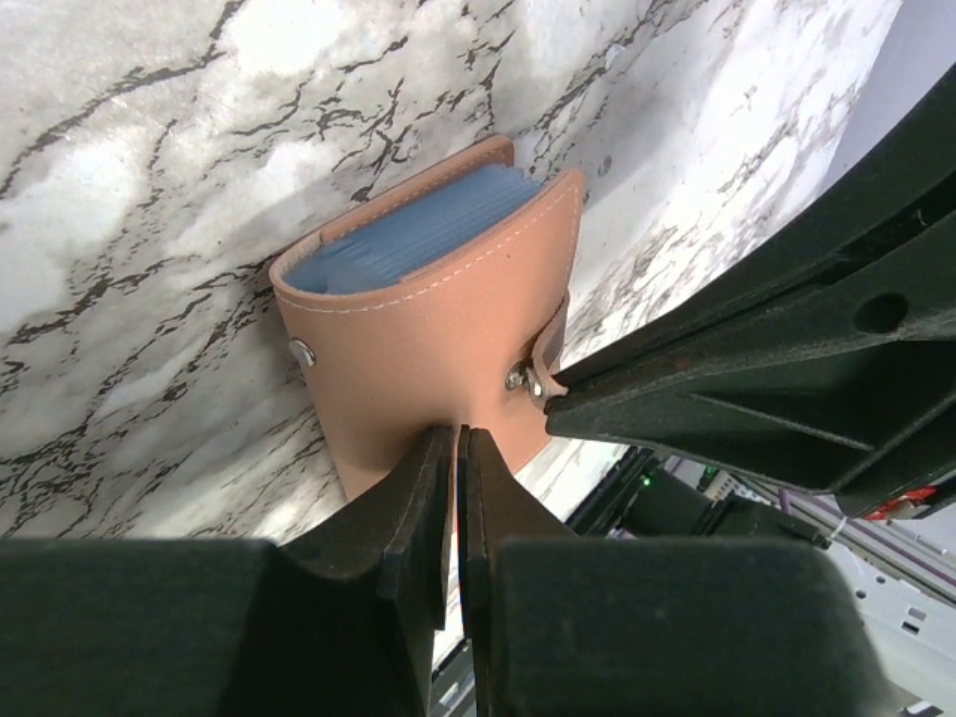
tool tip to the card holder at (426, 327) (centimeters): 4
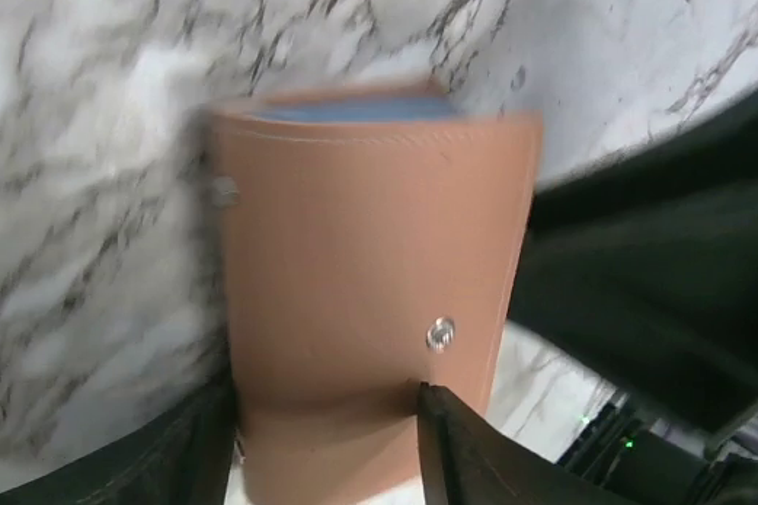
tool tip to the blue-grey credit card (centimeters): 8
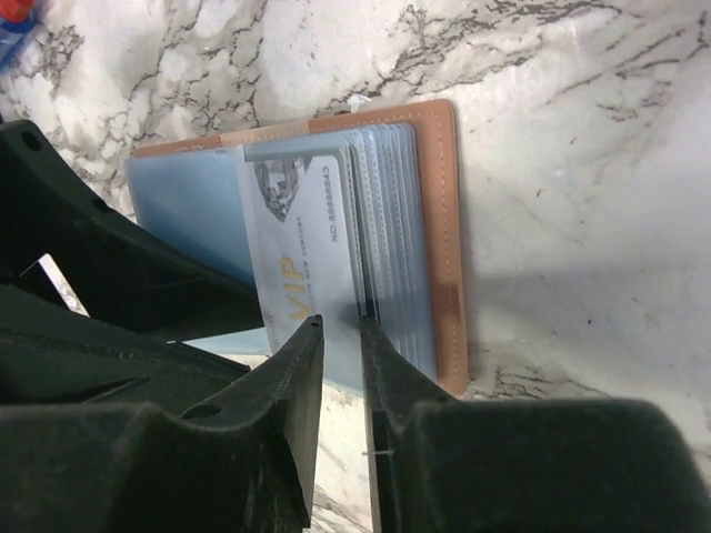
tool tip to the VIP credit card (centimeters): 5
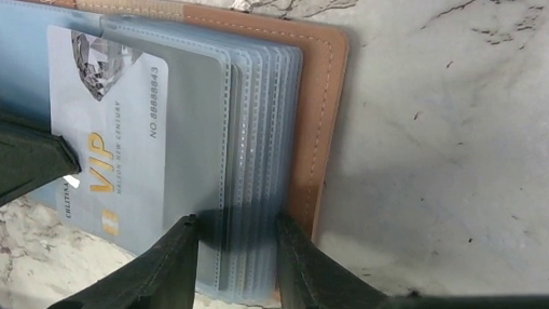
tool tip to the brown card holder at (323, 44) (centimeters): 7
